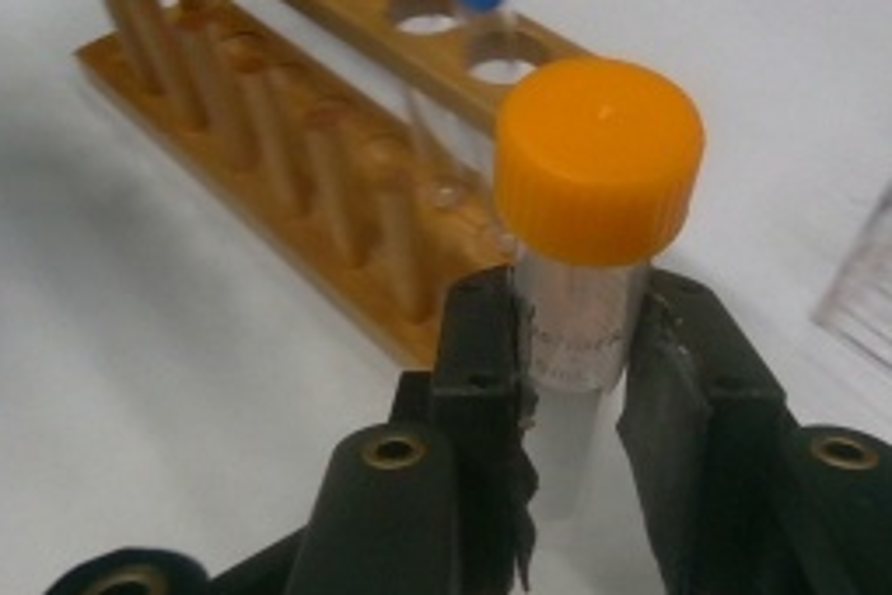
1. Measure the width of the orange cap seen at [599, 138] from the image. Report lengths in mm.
16 mm
